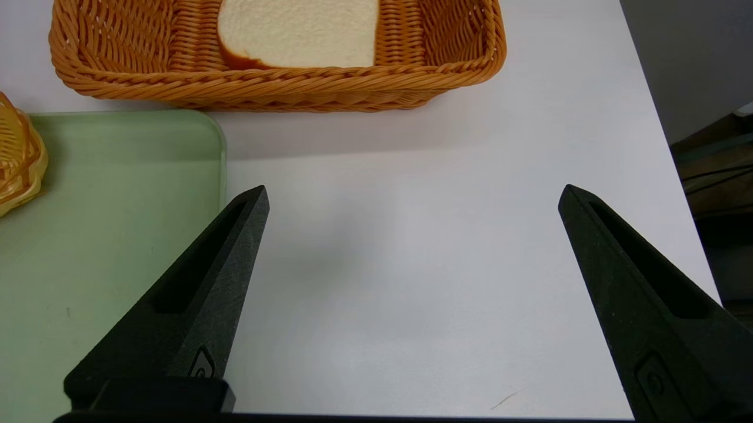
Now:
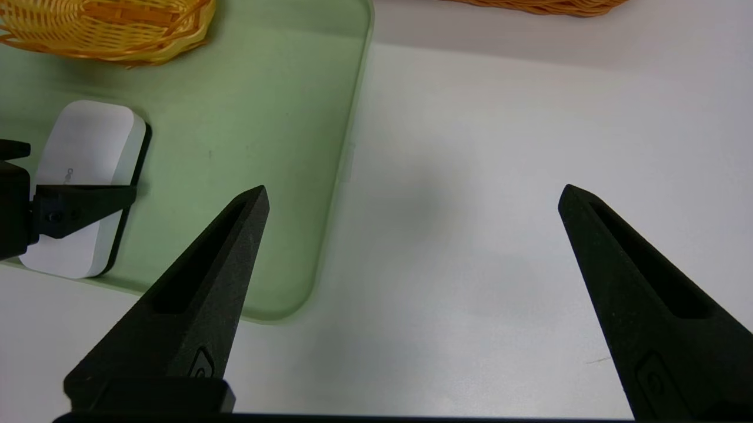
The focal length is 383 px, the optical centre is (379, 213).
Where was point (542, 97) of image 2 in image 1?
[392, 182]
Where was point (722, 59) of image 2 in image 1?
[517, 126]
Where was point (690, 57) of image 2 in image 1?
[495, 128]
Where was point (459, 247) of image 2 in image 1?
[352, 337]
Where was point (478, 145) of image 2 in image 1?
[347, 237]
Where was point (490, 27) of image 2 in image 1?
[333, 130]
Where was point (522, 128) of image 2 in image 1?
[382, 213]
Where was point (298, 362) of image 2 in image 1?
out of view
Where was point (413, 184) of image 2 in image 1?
[296, 288]
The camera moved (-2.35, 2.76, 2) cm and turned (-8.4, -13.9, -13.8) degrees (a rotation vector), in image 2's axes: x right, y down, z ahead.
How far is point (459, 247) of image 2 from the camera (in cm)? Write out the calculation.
In image 1: (352, 337)
Lens distortion: small
Corrected for the turn = (352, 337) rotated by (8.4, 13.9, 13.8) degrees = (423, 279)
Shift in x = 423 - 459 = -36 px
Pixels from centre = 423 - 379 = 44 px
Depth = (focal length * move right - pixels from centre * move ahead) / shift = (383 * (-2.35) - 44 * 2) / (-36) = (-900.05 - 88) / (-36) = -988.05 / (-36) = 27.4 cm
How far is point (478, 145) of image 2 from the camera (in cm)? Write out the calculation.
In image 1: (347, 237)
Lens distortion: small
Corrected for the turn = (347, 237) rotated by (8.4, 13.9, 13.8) degrees = (442, 184)
Shift in y = 184 - 145 = 39 px
Pixels from centre = 184 - 213 = -29 px
Depth = (focal length * move down - pixels from centre * move ahead) / shift = (383 * 2.76 - (-29) * 2) / 39 = (1057.08 - (-58)) / 39 = 1115.08 / 39 = 28.6 cm
